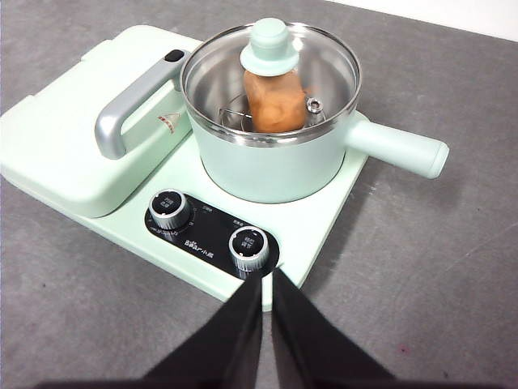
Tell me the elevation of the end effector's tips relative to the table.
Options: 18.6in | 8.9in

8.9in

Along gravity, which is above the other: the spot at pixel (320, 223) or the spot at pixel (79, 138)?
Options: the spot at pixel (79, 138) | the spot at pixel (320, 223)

the spot at pixel (79, 138)

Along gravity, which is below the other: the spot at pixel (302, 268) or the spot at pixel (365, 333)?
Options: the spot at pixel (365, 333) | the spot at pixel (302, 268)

the spot at pixel (365, 333)

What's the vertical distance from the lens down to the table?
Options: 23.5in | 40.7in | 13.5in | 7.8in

13.5in

